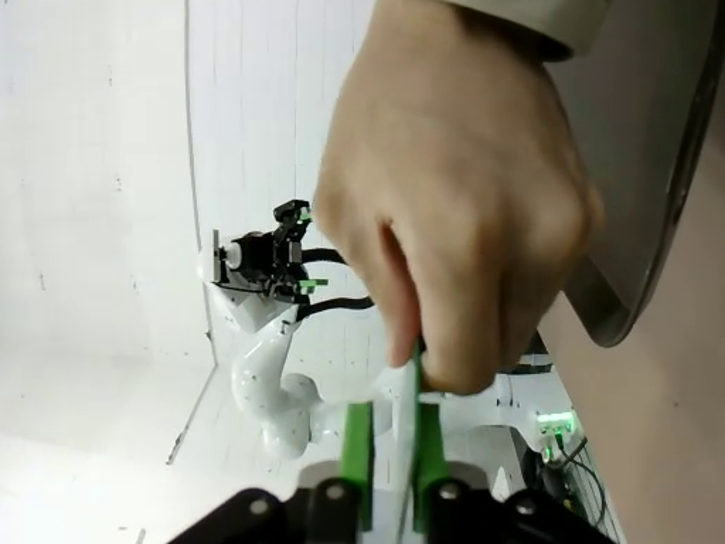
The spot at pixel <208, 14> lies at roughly 278 cm from the camera.
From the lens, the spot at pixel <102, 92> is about 298 cm away.
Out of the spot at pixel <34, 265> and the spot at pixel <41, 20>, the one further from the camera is the spot at pixel <34, 265>.
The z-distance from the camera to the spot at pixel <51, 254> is 352 cm.
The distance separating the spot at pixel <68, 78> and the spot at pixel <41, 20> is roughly 51 cm.
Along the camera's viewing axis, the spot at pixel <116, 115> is 306 cm out.
